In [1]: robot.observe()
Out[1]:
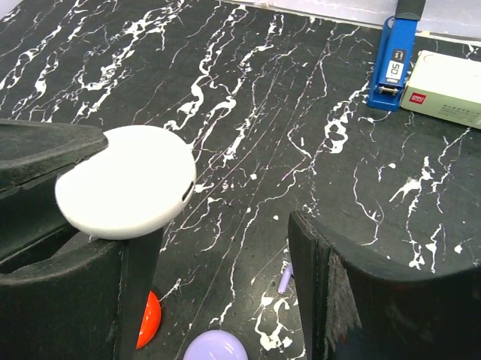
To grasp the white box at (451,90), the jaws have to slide right.
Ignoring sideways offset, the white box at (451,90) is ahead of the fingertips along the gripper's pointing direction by 159 millimetres.
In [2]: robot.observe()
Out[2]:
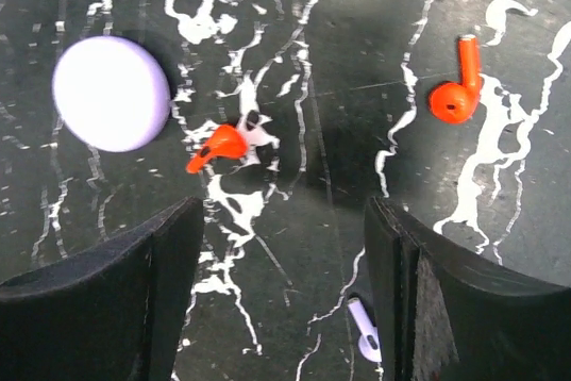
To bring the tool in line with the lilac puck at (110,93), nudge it left.
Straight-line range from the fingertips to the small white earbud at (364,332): 90 millimetres.
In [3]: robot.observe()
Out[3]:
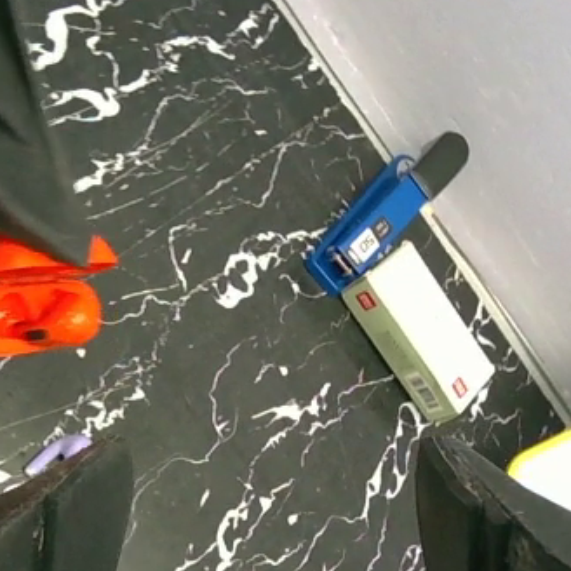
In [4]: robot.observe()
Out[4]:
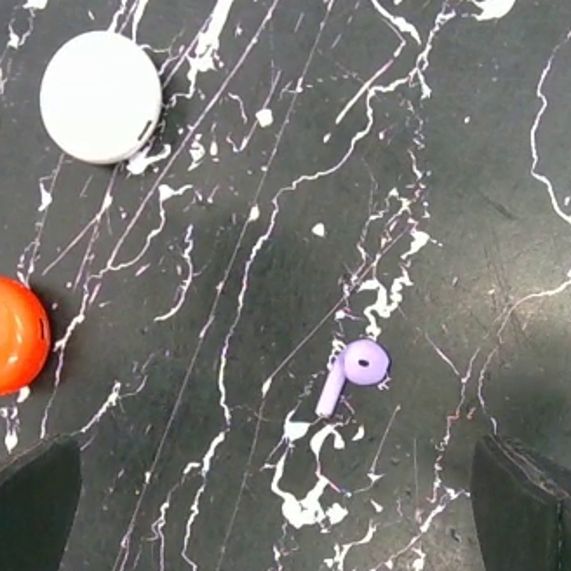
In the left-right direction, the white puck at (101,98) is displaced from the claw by 69 millimetres to the left.
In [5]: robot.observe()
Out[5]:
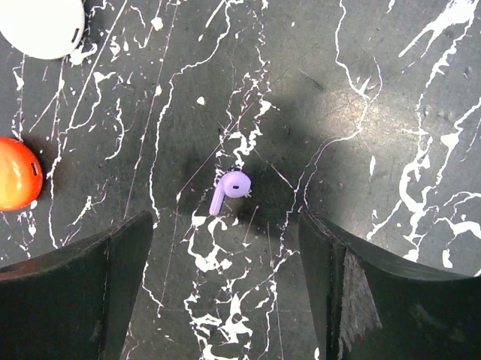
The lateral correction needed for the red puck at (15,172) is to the left.
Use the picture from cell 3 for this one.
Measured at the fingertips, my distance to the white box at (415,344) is 313 millimetres.
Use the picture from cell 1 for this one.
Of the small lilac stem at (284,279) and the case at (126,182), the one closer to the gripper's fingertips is the case.
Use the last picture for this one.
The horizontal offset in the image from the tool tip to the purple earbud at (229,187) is 2 millimetres to the right.
